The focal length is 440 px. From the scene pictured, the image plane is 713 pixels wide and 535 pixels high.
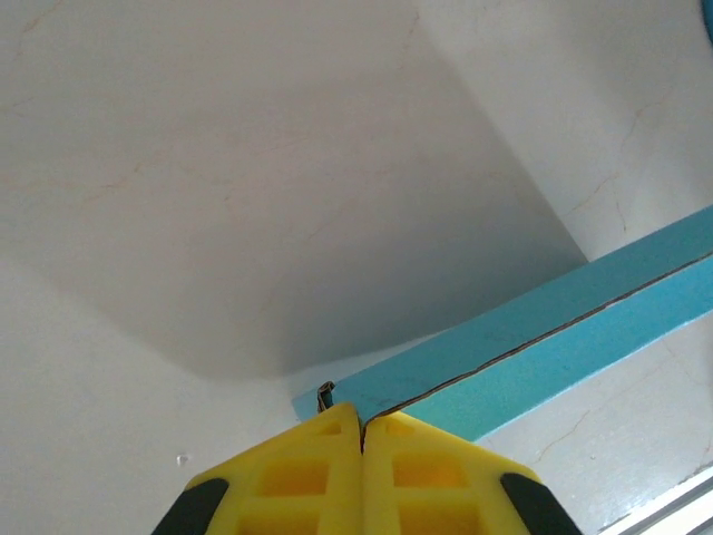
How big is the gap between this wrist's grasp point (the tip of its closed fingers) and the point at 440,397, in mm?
29

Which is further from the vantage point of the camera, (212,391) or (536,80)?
(536,80)

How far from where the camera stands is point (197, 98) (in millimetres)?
209

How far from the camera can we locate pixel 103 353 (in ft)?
0.665

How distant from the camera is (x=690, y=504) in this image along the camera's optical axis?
1.042 ft

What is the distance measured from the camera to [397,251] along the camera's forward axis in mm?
242

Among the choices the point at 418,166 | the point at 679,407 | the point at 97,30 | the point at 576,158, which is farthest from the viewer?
the point at 679,407

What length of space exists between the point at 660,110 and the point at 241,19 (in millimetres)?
272

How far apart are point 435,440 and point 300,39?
21.1 cm

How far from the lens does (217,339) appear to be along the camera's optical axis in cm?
21.7

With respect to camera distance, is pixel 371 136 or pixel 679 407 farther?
pixel 679 407

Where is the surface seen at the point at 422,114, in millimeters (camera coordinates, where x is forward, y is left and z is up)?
(242, -36, 85)

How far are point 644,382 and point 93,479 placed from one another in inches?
13.26

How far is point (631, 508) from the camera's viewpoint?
0.991ft

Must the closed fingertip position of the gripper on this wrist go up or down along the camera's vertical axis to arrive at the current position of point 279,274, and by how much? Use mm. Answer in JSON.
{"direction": "up", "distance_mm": 31}

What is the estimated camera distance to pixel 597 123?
0.908 ft

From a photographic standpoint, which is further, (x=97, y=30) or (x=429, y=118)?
(x=429, y=118)

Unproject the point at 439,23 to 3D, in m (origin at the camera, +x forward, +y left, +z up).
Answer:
(0.243, -0.046, 0.135)

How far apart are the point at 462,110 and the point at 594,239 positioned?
0.396 feet

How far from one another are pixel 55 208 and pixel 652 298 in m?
0.241

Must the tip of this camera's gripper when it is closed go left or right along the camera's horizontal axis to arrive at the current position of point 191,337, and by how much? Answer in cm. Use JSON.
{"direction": "left", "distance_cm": 8.3}

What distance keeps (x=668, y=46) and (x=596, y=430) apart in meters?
0.261

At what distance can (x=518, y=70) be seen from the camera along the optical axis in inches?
10.18

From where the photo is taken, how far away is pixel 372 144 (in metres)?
0.235

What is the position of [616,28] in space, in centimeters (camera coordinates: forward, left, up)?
(27.7, -16.6, 15.3)

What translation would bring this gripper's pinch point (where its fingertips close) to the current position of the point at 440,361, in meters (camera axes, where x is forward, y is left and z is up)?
(0.034, -0.023, 0.007)

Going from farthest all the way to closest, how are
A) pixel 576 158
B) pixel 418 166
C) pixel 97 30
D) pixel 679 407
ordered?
1. pixel 679 407
2. pixel 576 158
3. pixel 418 166
4. pixel 97 30
